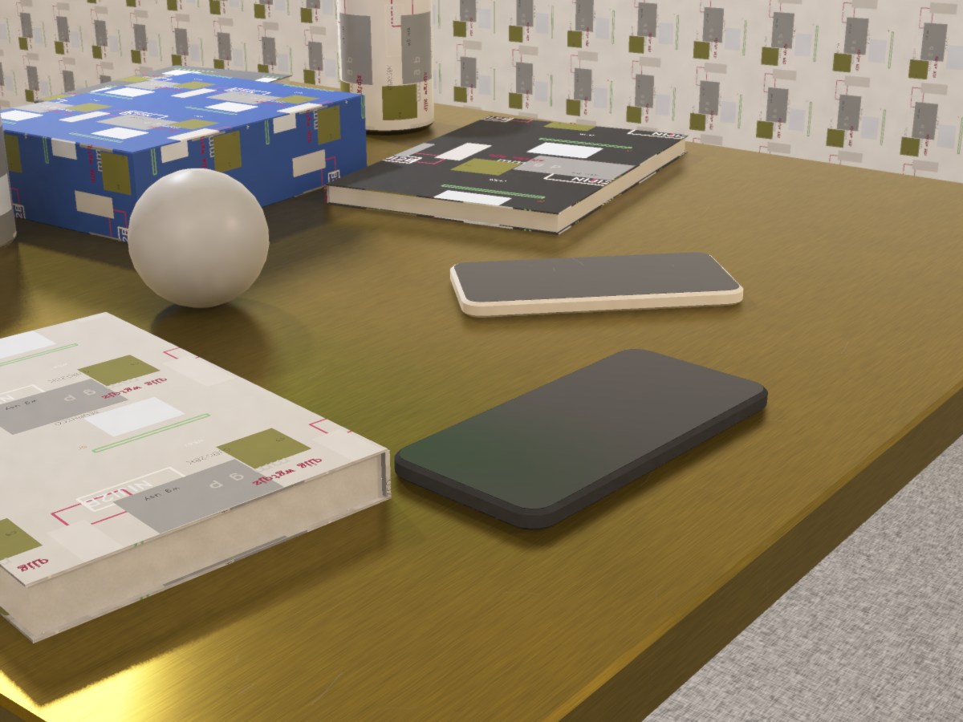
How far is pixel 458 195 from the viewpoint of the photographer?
86.5 centimetres

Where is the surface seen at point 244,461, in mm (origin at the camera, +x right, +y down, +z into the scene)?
(-84, 36, 493)

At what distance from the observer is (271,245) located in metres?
0.81

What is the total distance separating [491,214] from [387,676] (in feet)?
1.57

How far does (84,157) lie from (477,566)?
460 millimetres

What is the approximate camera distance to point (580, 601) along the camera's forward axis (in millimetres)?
444

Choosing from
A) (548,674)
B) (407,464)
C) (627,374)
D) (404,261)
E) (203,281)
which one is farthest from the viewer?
(404,261)

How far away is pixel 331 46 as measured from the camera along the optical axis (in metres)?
4.46

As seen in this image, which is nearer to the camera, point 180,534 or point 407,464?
point 180,534

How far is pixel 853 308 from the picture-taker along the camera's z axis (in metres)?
0.70

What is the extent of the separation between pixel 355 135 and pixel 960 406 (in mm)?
483

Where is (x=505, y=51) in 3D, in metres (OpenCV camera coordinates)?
(0.070, -0.918, 4.125)

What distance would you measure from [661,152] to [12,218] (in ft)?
1.45

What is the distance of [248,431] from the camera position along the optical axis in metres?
0.52

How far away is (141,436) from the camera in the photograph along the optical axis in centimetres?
51.4

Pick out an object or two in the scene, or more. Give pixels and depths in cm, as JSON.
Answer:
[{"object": "book", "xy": [151, 471], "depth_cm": 48.6}]

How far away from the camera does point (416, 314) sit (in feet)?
2.29

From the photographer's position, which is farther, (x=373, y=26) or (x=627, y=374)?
(x=373, y=26)
